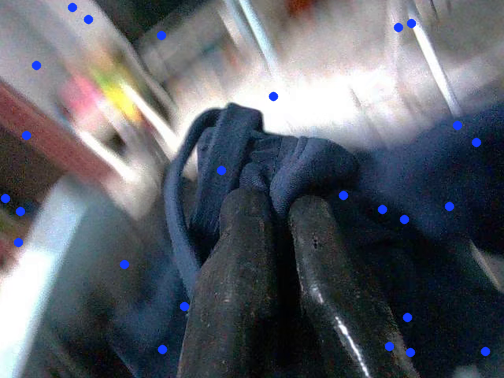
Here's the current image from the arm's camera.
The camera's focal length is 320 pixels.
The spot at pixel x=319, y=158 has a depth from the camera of 9.6 centimetres.
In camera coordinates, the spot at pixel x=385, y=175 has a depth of 11.7 centimetres.
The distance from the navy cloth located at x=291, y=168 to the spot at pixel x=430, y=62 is 84.4 centimetres.
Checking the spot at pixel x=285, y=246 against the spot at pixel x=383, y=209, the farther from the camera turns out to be the spot at pixel x=383, y=209.
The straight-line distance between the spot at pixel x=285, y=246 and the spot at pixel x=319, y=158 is 3.0 centimetres.
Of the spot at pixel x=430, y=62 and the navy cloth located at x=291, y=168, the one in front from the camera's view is the navy cloth located at x=291, y=168.
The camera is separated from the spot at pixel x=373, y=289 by 6.1 centimetres.
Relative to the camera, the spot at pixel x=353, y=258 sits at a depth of 6.5 centimetres.
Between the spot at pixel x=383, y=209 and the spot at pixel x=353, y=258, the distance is 5.3 centimetres.
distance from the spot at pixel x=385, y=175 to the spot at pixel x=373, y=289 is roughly 6.6 centimetres
